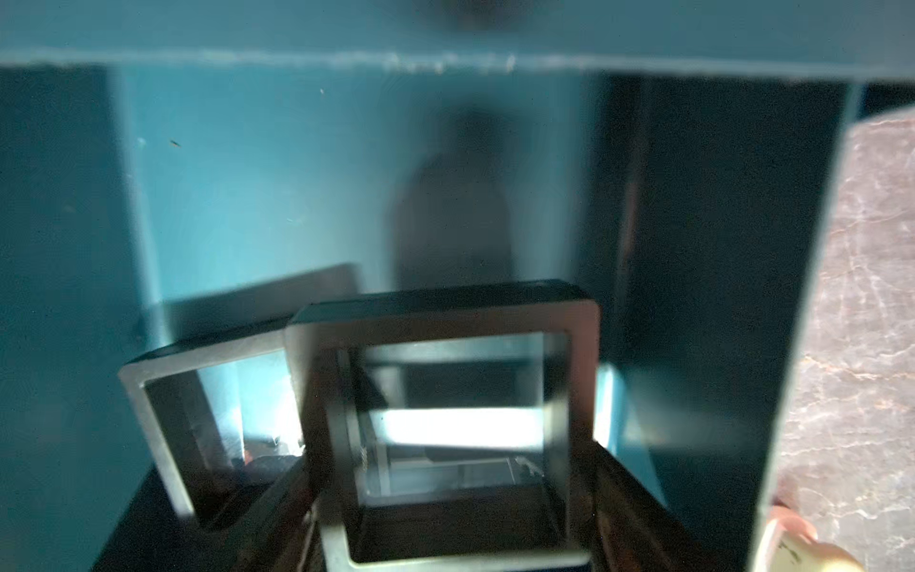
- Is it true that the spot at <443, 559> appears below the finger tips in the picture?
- Yes.
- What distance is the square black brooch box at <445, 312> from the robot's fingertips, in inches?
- 1.9 in from the fingertips.
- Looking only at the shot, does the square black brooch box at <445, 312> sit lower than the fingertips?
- No.
